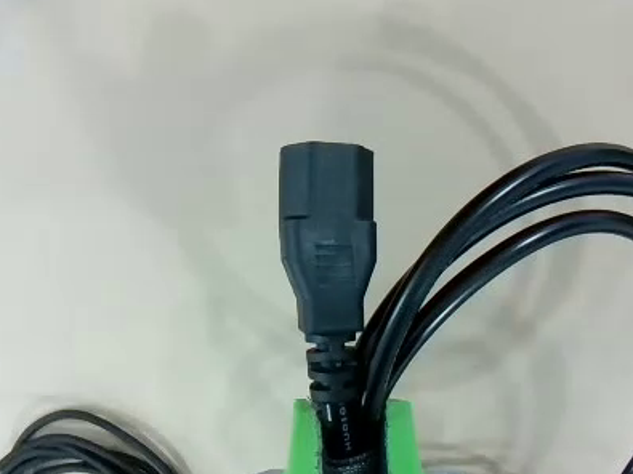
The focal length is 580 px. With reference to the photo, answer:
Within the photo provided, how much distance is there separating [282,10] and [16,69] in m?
0.126

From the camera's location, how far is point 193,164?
0.242 metres

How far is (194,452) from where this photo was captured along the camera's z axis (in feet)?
0.879

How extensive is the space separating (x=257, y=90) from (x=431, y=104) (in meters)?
0.072

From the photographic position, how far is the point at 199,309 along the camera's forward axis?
0.254 meters

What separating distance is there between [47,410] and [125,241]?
0.105m

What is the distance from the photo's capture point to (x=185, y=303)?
0.254 metres

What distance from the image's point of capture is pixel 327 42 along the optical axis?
0.229 meters

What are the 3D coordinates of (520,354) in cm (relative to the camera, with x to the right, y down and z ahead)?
(9.3, 5.2, 24.8)

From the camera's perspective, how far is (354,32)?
228 mm

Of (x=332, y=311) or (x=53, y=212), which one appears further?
(x=53, y=212)

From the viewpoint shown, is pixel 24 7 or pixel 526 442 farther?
pixel 526 442

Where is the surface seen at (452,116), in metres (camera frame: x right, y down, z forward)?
(0.056, -0.051, 0.231)

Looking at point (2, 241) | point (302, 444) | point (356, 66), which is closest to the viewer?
point (302, 444)

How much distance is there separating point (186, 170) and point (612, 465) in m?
0.255

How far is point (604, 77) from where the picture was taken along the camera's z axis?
22.3cm

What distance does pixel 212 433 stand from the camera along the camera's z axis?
0.870ft

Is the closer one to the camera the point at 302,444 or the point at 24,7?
the point at 302,444

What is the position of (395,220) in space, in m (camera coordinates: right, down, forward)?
(0.033, -0.007, 0.241)

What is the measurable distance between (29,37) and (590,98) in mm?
251

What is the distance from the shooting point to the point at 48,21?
233 mm

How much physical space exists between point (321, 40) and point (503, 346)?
0.155 metres

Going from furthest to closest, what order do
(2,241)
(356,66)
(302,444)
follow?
(2,241) > (356,66) > (302,444)
